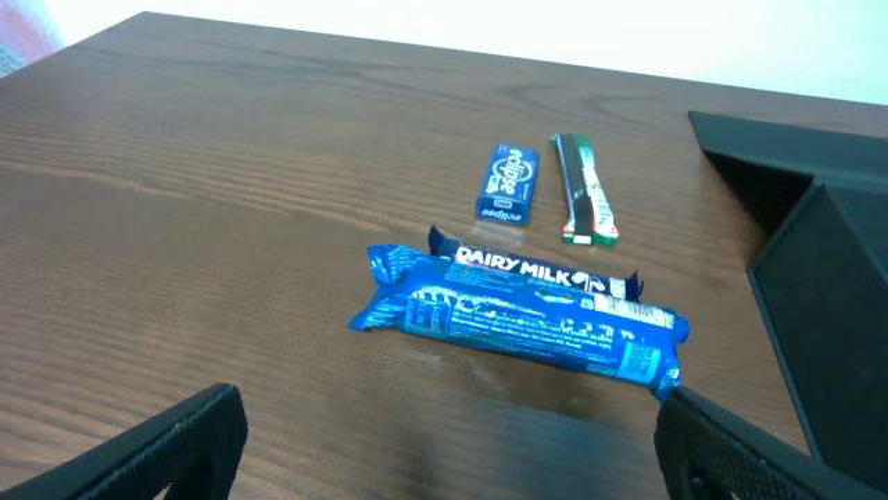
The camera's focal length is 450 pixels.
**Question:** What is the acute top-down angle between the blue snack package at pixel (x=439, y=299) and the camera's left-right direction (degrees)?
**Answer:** 15°

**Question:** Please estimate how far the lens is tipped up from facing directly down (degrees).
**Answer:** 45°

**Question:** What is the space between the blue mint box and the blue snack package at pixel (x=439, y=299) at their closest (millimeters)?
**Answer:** 89 mm

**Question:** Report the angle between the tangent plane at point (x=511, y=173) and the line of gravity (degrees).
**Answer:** 86°

